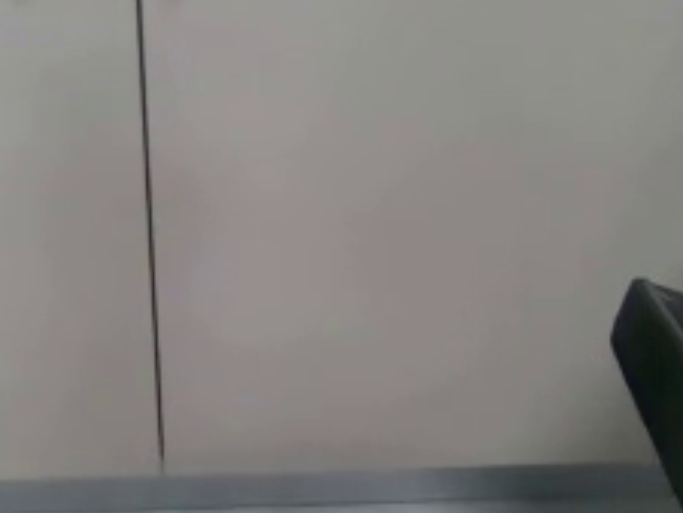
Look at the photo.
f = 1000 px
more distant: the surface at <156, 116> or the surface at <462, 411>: The surface at <462, 411>.
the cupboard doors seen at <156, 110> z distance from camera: 23.8 in.
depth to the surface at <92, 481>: 34.7 in.
